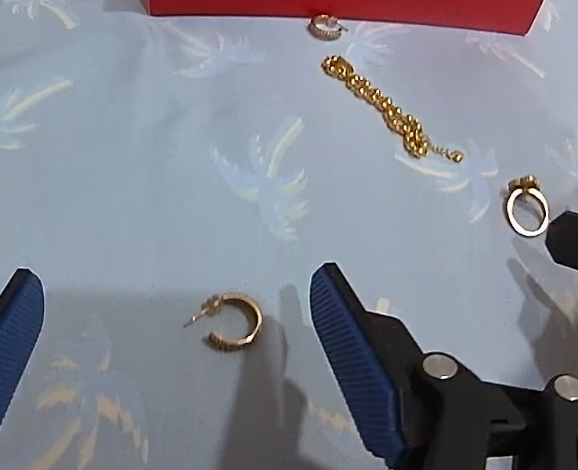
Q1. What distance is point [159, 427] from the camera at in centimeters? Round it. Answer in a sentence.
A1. I'd estimate 12 cm.

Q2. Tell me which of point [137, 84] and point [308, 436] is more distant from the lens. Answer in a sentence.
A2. It's point [137, 84].

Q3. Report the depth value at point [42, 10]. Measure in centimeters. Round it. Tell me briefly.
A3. Estimated at 21 cm.

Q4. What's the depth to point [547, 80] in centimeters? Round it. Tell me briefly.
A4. Roughly 25 cm from the viewpoint.

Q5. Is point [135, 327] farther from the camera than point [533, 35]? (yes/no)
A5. no

